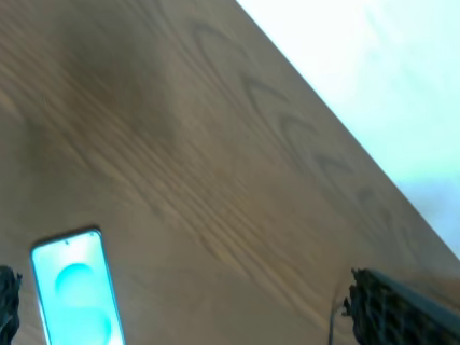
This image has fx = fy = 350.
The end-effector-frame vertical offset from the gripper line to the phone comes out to 20.7cm down.
